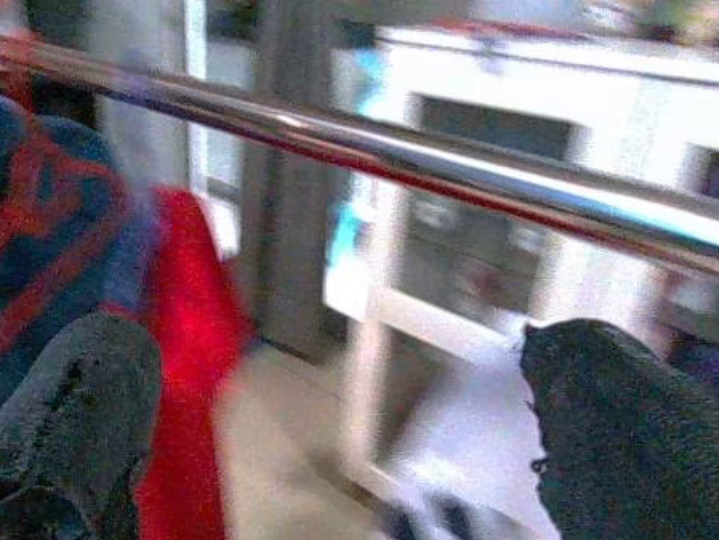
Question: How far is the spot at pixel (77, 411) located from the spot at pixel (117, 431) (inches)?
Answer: 0.3 in

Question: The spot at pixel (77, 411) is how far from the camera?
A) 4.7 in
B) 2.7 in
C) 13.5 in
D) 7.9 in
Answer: B

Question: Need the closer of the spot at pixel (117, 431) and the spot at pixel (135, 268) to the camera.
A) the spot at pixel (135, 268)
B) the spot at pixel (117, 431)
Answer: B

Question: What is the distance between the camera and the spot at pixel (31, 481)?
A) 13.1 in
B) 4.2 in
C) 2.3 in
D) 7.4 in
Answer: C

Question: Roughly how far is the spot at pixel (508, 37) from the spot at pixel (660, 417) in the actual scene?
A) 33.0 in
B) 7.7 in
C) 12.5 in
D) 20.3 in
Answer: A

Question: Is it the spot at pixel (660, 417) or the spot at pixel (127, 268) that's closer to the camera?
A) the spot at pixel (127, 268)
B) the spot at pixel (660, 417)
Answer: B

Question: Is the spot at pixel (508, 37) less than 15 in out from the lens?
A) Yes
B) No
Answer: B

